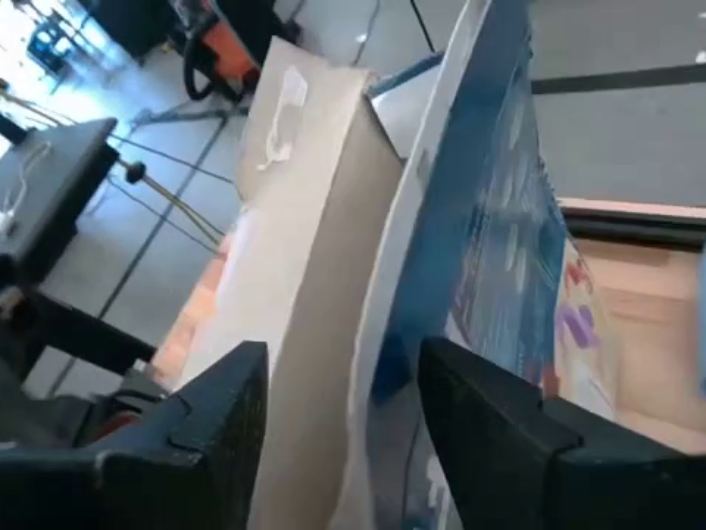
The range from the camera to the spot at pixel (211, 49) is 2570 millimetres.
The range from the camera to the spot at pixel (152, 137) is 3205 millimetres.
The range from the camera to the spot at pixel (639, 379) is 364 millimetres.
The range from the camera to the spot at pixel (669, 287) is 386 millimetres.
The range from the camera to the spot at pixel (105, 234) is 2802 millimetres.
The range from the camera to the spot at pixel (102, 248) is 2743 millimetres.
